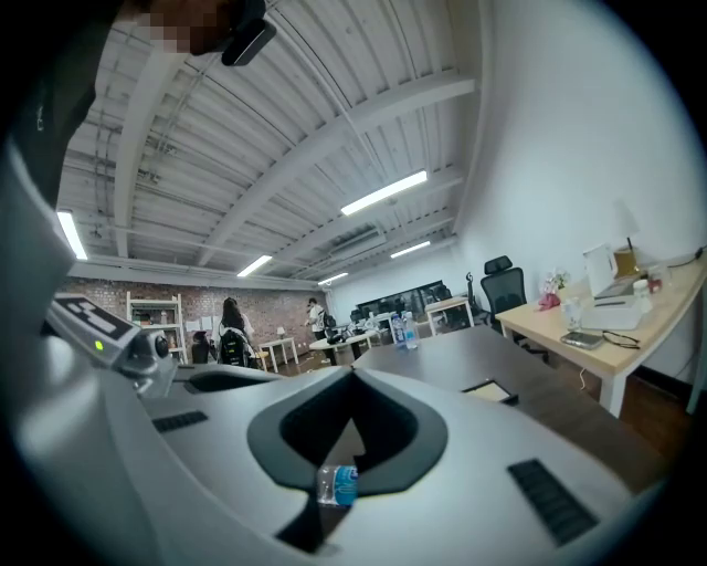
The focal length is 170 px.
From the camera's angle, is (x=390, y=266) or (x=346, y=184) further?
(x=390, y=266)

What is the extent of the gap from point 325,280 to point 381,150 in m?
3.702

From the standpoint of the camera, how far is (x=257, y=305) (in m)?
4.292

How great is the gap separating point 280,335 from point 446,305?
4402mm

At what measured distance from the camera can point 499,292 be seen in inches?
61.62

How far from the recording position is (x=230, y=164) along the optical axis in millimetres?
1475

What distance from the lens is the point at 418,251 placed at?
14.583 ft

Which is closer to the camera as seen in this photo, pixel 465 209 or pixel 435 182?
pixel 435 182

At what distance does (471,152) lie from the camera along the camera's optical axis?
1.730m

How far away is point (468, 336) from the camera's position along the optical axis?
779mm

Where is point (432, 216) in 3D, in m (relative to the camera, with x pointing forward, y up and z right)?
(4.011, 1.699, 2.061)

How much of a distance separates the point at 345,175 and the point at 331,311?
3.878 metres

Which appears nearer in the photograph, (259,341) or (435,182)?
(435,182)

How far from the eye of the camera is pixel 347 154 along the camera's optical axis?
189.8 centimetres

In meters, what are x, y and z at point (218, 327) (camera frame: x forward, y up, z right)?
(1.508, -0.525, -1.509)

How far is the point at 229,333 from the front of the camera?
4.878 feet

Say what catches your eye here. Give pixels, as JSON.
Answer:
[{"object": "bottle", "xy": [337, 484]}]

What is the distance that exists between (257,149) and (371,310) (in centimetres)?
450.8
